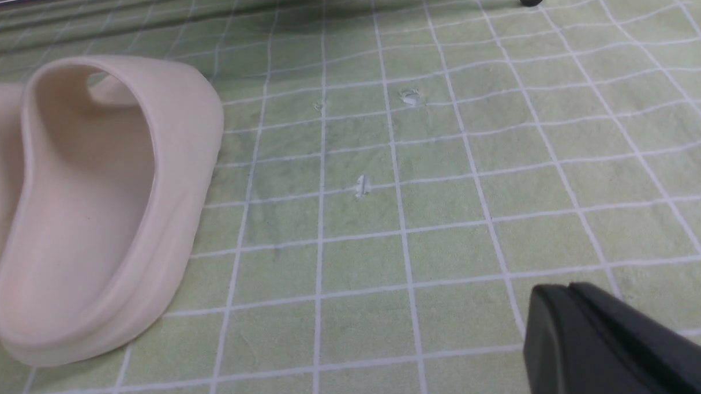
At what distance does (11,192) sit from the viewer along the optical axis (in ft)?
1.020

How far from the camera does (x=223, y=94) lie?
43.8 centimetres

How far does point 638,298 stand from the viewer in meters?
0.248

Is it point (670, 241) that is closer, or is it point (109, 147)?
point (670, 241)

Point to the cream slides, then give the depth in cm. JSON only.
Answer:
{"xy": [103, 204], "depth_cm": 32.6}

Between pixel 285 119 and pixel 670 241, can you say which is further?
pixel 285 119

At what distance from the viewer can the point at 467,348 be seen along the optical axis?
24.3 cm

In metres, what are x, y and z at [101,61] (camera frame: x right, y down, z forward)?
(-0.149, -0.082, 0.314)

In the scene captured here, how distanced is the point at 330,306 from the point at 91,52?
420mm

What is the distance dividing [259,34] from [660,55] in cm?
34.2

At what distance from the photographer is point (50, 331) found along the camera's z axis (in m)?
0.253

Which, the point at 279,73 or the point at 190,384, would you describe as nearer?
the point at 190,384

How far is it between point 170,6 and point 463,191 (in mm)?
440

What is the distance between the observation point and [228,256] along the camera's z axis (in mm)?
306

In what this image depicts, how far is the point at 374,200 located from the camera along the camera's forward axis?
32.1cm

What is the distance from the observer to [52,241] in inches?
11.79

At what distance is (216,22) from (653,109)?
0.410 metres

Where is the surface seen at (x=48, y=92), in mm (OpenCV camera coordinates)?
(-189, -66, 328)
